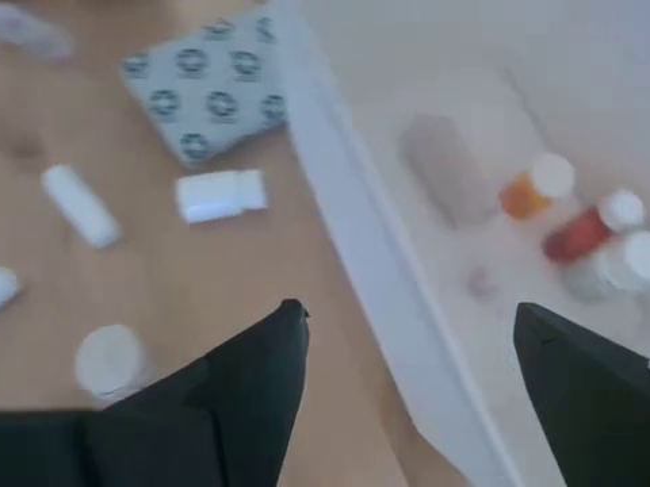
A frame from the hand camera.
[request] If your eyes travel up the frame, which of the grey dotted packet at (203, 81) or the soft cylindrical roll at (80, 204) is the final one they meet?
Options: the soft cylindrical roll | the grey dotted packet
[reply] the grey dotted packet
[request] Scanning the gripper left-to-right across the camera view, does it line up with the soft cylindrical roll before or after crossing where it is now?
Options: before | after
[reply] before
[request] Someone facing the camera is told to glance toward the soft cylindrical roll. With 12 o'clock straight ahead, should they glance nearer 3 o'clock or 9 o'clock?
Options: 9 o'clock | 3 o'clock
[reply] 3 o'clock
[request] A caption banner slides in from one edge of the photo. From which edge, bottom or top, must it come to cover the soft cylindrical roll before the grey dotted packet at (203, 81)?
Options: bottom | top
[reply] bottom
